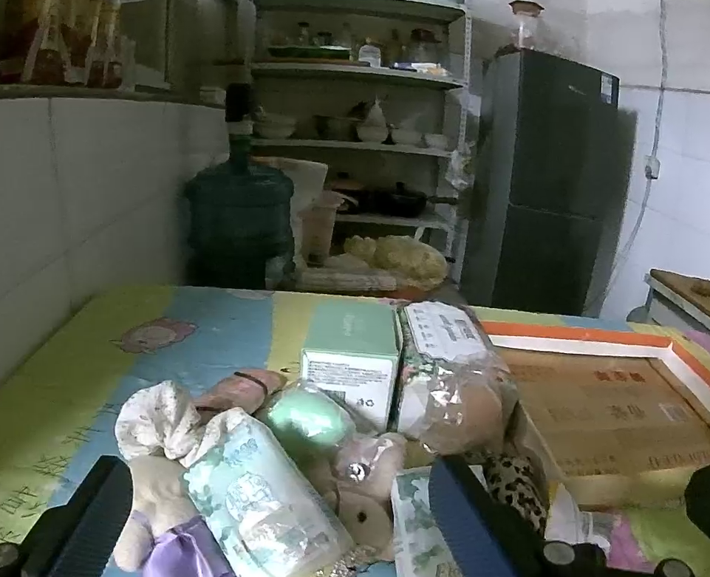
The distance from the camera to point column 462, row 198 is 234.9cm.
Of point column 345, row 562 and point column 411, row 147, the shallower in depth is point column 345, row 562.
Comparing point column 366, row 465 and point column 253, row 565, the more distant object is point column 366, row 465.
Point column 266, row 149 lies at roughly 204.1cm from the camera.
